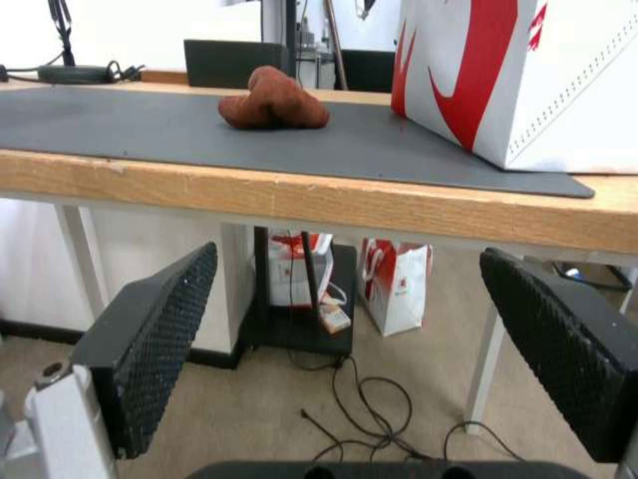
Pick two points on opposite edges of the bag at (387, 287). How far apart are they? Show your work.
Actual span ~ 31.8 cm
Edge pixels: (358, 284), (425, 293)
Span in pixels = sqrt((425 - 358)**2 + (293 - 284)**2) = 68 px
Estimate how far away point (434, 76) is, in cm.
37.4
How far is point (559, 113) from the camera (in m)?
0.279
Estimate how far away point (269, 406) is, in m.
1.072
